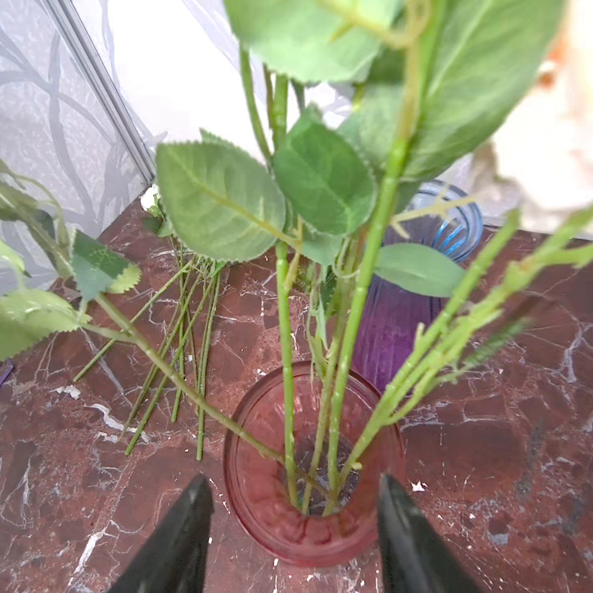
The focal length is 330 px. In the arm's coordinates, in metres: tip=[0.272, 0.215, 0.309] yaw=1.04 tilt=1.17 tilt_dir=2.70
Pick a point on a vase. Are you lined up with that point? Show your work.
Vase: at (312, 540)
Spot straight below the gripper: (324, 535)
Gap right in the image ~ -0.006 m
Gap up in the image ~ -0.002 m
Image right, in the arm's axes = (cos(yaw), sin(yaw)) = (cos(1.04), sin(1.04)) = (0.506, 0.862)
Image up, in the arm's axes = (-sin(yaw), cos(yaw)) = (-0.862, 0.506)
Move = gap right * image right + gap up * image up = -0.006 * (0.506, 0.862) + (-0.002) * (-0.862, 0.506) = (-0.001, -0.006) m
Target = tip + move = (0.272, 0.215) + (-0.001, -0.006) = (0.271, 0.209) m
Length of the move = sqrt((-0.001)**2 + (-0.006)**2) = 0.006 m
Lined up (within 0.02 m)? 0.006 < 0.02, so yes
